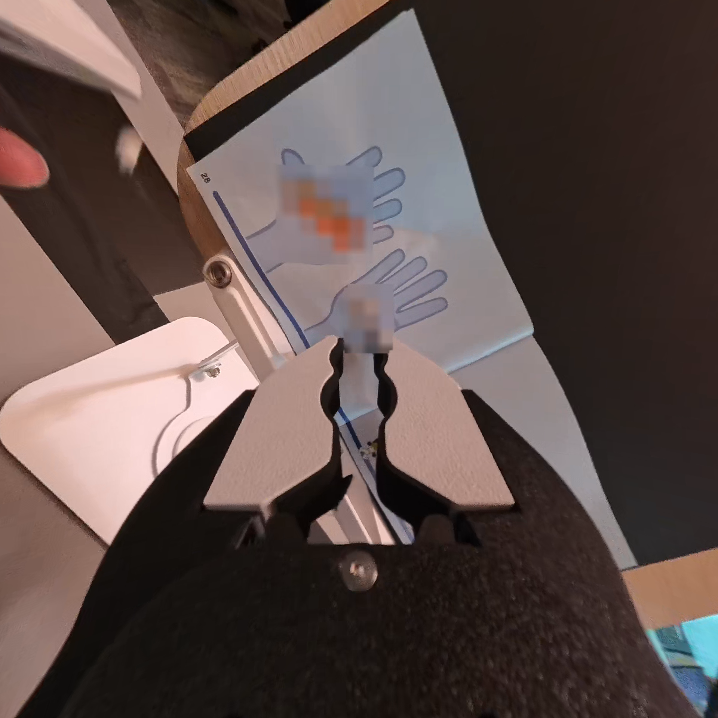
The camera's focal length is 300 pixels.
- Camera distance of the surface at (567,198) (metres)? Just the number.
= 0.116
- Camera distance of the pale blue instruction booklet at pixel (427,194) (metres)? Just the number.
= 0.119
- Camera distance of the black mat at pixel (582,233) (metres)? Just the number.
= 0.119
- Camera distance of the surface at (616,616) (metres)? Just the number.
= 0.048
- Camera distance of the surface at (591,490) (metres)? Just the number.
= 0.156
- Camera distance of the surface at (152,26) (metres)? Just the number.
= 1.274
